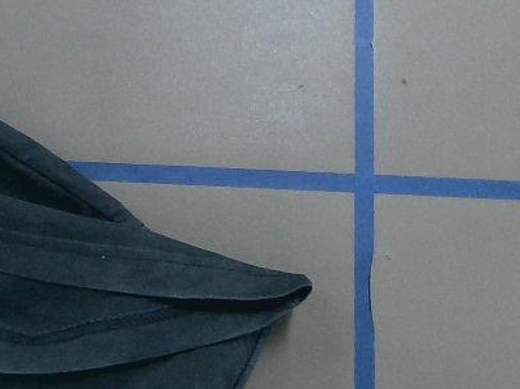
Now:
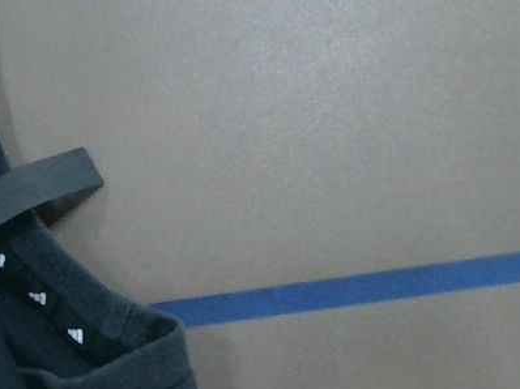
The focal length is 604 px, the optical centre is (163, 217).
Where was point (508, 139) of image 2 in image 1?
[136, 94]
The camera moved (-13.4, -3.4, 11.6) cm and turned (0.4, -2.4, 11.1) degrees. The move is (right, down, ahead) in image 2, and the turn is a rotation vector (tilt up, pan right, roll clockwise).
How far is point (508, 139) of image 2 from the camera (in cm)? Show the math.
Same point in image 1: (136, 94)
Lens distortion: small
With the camera's turn undone = (136, 94) rotated by (-0.4, 2.4, -11.1) degrees = (138, 104)
Parallax in x = 138 - 508 = -370 px
Pixels from centre = 138 - 163 = -25 px
Depth = (focal length * move right - pixels from centre * move ahead) / parallax = (604 * (-13.4) - (-25) * 11.6) / (-370) = (-8093.6 - (-290)) / (-370) = -7803.6 / (-370) = 21.1 cm
